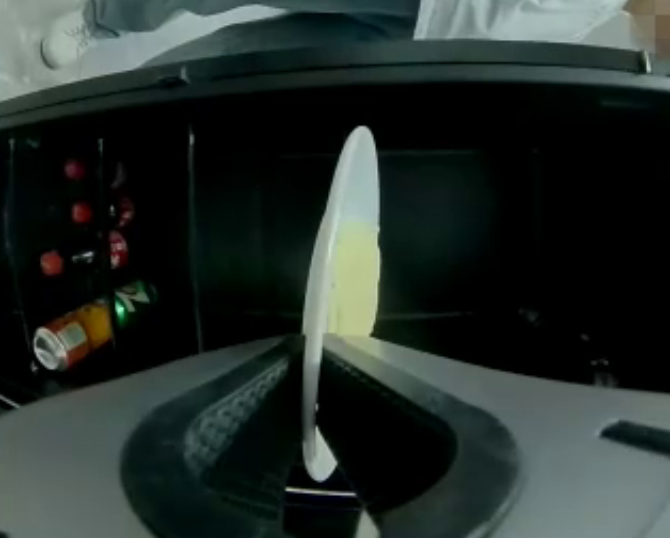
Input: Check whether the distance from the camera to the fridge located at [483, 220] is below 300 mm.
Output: No
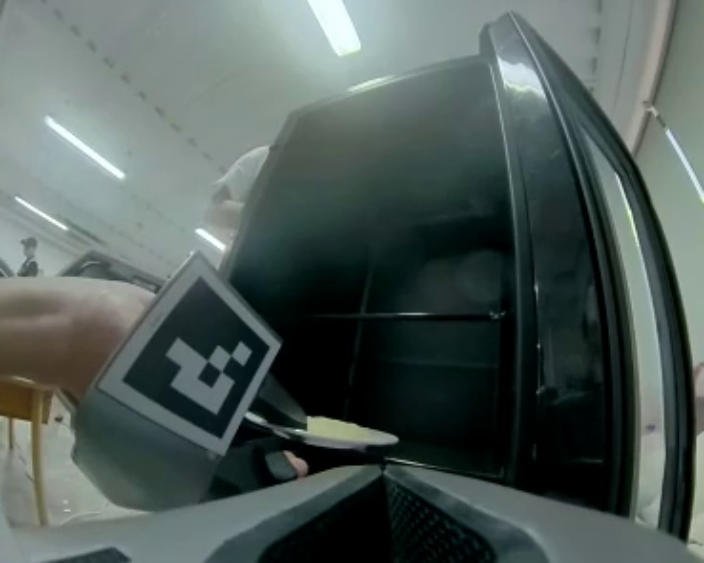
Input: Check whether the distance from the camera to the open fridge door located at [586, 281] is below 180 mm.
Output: Yes
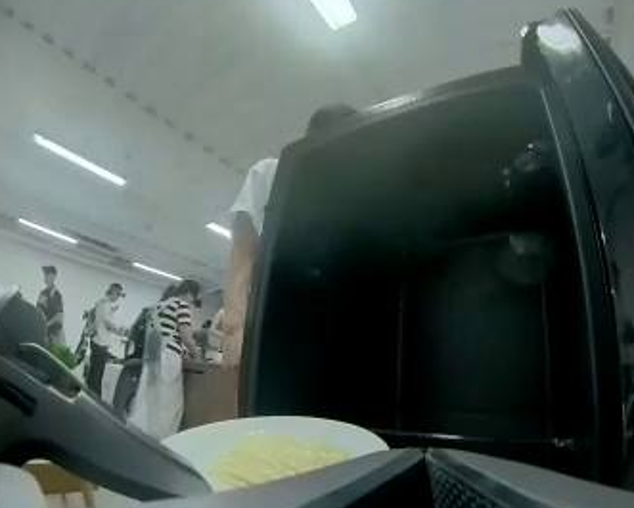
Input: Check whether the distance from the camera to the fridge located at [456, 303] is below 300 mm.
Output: No
